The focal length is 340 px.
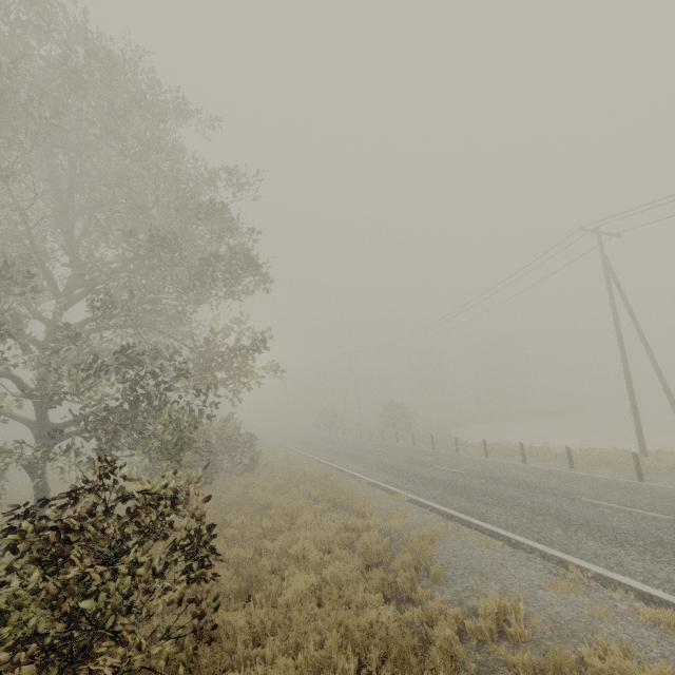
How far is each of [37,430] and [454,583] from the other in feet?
45.7

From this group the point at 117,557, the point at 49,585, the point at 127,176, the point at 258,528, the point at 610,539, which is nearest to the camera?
the point at 49,585

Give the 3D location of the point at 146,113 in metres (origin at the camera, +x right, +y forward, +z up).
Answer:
(-7.48, 13.18, 8.75)

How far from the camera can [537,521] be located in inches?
354

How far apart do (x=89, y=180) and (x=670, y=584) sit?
66.0ft

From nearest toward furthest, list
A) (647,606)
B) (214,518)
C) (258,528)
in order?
(647,606) < (258,528) < (214,518)

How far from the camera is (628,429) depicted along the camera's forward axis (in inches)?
1193

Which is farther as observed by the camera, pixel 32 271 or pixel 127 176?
pixel 32 271

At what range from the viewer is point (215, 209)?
1230 centimetres

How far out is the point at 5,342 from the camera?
8703 millimetres

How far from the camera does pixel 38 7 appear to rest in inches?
419

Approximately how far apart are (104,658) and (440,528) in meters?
8.04

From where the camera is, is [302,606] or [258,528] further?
[258,528]

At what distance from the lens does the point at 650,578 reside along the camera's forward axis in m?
6.07

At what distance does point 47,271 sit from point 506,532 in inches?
688

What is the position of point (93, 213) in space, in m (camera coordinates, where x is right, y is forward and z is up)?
(-10.17, 14.06, 5.16)

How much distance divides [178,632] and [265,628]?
1.89 meters

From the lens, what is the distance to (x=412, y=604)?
6.25 meters

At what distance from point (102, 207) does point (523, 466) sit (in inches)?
861

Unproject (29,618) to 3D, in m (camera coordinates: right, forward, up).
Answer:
(-3.21, 3.51, -2.92)

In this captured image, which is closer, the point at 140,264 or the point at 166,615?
the point at 166,615

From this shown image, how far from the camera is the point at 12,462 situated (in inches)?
360
